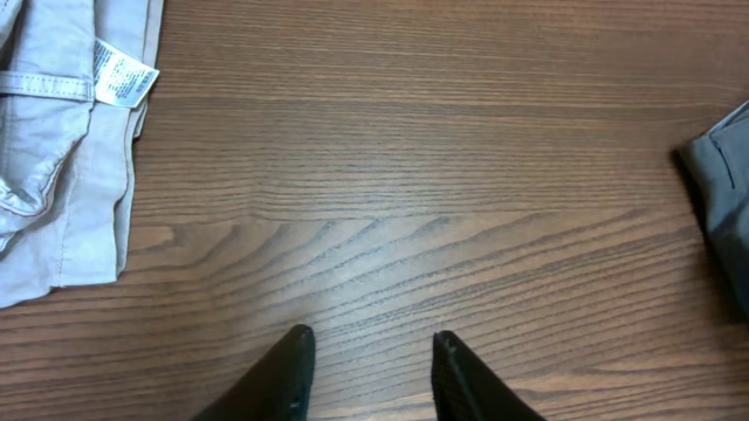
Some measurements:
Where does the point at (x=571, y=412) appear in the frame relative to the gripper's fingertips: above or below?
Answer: below
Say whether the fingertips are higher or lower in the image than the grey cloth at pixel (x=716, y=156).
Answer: lower
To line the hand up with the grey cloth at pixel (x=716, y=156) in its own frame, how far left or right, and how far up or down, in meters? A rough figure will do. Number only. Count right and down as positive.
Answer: [0.29, 0.03]
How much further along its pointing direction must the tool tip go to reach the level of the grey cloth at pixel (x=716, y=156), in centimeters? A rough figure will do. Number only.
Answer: 24
